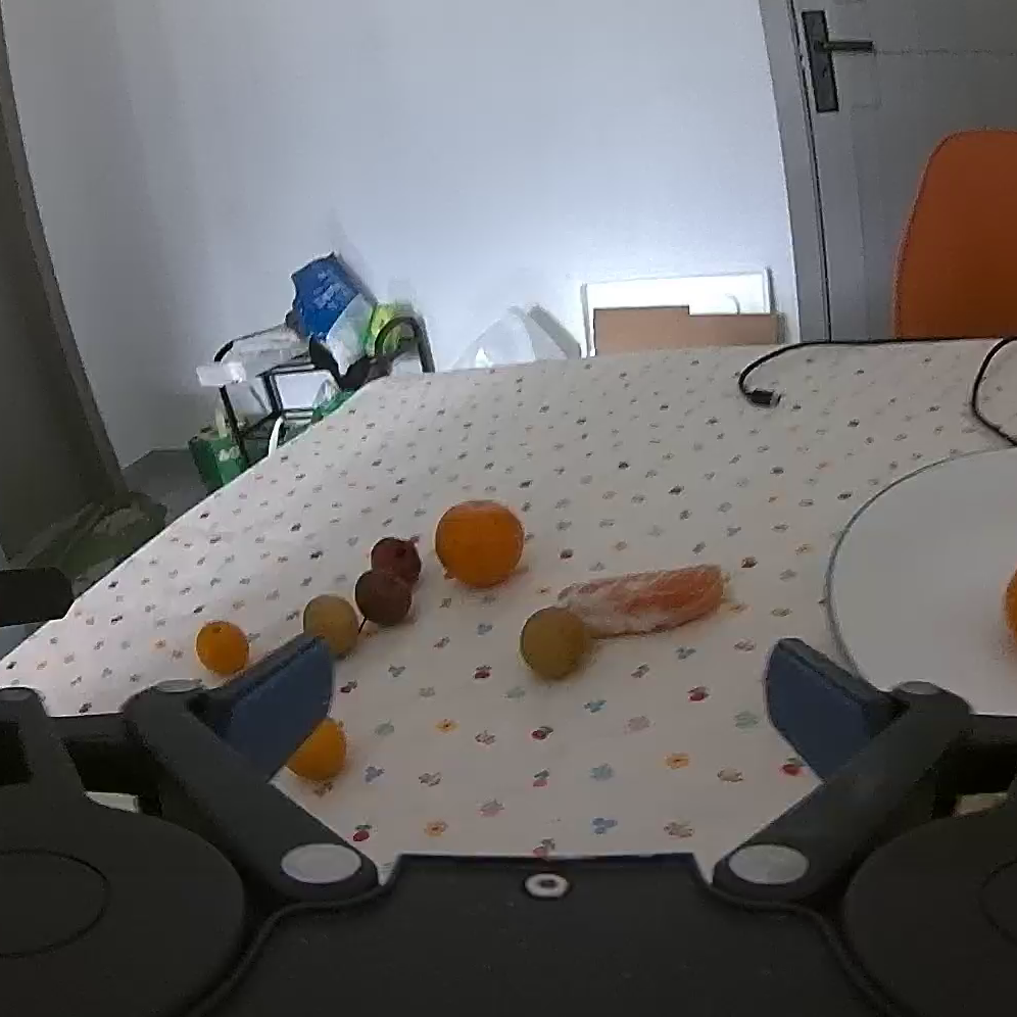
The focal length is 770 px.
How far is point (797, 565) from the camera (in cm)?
31.8
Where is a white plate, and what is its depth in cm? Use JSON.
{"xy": [924, 560], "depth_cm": 26.9}
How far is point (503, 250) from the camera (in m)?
1.874
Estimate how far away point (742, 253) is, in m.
1.687
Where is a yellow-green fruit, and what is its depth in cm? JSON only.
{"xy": [555, 642], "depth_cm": 28.0}
